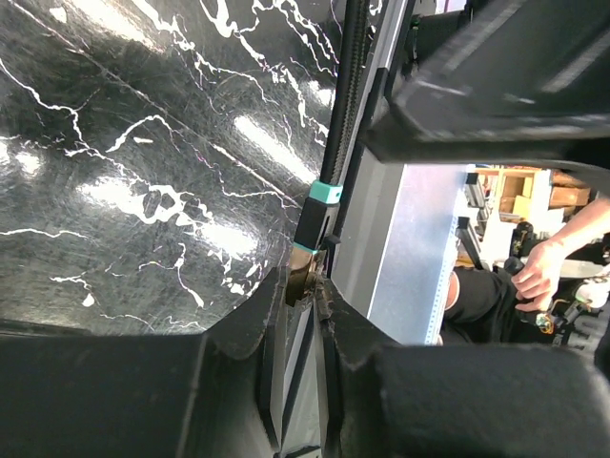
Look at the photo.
Report the depth value at the surface at (293, 344).
1: 14.4 in 2: 9.8 in

1

Please identify which of the surface at (579, 345) and the surface at (183, 169) is nearest the camera.
1: the surface at (183, 169) 2: the surface at (579, 345)

1

Estimate depth: the surface at (248, 285).
1: 17.3 in 2: 25.8 in 3: 11.6 in 4: 38.5 in

3

Compute the depth difference, the surface at (415, 322) minus the surface at (305, 121).
1: 53.4 in 2: 27.3 in 3: 104.5 in 4: 13.9 in

4

